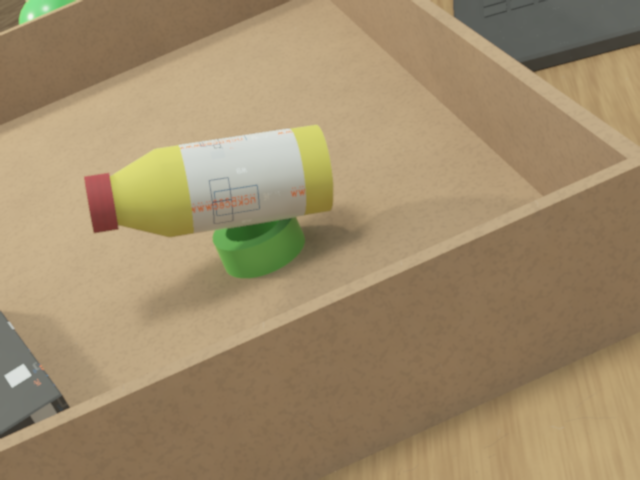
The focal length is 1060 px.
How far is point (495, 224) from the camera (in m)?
0.403
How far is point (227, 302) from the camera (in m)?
0.562
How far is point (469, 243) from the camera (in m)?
0.400
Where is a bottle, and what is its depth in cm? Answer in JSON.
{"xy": [216, 184], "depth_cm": 53.7}
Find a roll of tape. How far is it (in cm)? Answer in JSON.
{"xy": [260, 249], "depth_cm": 56.5}
